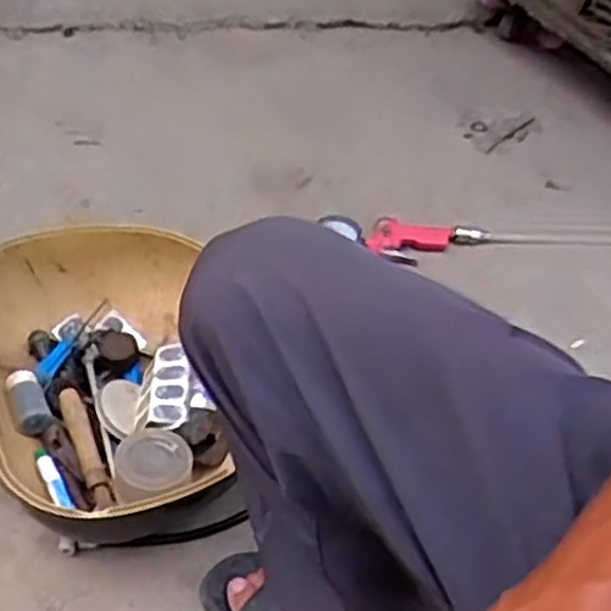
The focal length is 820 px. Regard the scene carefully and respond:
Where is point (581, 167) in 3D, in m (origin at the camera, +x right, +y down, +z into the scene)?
(0.407, -0.199, 1.315)

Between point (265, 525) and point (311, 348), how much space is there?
9.86 inches

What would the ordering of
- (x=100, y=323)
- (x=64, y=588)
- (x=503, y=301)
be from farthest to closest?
(x=503, y=301)
(x=100, y=323)
(x=64, y=588)

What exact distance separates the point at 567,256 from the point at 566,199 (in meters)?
0.115

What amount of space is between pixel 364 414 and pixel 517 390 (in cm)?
9.9

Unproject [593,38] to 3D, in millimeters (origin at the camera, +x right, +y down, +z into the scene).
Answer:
(424, -392, 1343)

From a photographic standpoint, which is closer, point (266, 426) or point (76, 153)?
point (266, 426)

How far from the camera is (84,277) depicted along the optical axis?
100.4cm

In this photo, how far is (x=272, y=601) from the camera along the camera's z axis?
0.714 metres

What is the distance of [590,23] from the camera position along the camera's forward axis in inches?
53.24

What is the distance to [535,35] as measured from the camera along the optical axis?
1.451 meters

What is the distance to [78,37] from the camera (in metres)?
1.428

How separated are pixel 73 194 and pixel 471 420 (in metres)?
0.875

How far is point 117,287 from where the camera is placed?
3.335ft

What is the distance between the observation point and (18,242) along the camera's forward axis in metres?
0.948

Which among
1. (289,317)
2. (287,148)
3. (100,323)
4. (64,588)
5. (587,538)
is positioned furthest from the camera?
(287,148)

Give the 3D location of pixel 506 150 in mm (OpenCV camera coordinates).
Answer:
(309, -235, 1362)

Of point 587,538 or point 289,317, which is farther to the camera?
point 289,317

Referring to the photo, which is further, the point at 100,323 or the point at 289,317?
the point at 100,323

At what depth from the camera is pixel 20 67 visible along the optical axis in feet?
4.474

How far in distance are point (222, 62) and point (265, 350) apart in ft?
3.613

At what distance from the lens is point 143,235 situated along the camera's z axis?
38.79 inches

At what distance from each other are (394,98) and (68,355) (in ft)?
2.367
